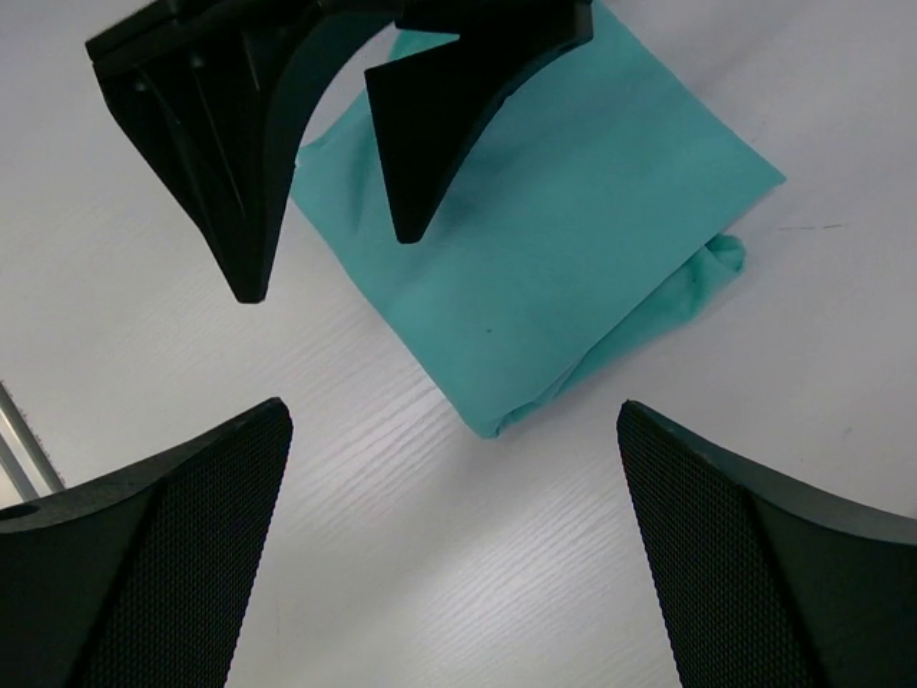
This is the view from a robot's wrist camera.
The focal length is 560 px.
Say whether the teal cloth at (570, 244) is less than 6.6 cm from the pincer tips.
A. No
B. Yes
A
